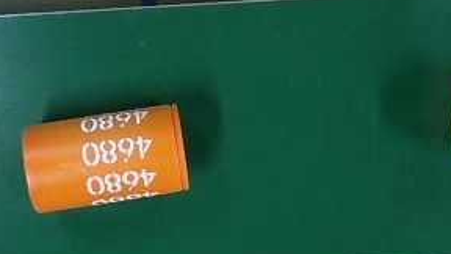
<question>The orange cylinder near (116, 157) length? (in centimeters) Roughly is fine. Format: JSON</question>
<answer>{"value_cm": 8}</answer>
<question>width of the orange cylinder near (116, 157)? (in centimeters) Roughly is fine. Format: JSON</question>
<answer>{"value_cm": 5}</answer>
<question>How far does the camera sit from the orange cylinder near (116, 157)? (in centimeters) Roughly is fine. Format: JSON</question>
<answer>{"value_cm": 37}</answer>
